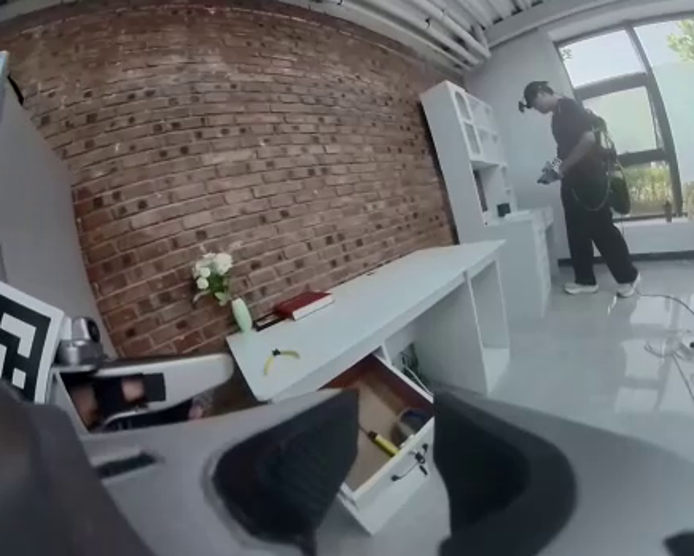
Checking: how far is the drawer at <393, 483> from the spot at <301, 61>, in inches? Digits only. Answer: 70.1
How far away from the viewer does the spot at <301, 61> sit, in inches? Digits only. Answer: 42.3
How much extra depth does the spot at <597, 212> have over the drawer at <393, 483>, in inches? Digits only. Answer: 28.9
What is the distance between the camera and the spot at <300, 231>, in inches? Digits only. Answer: 43.4
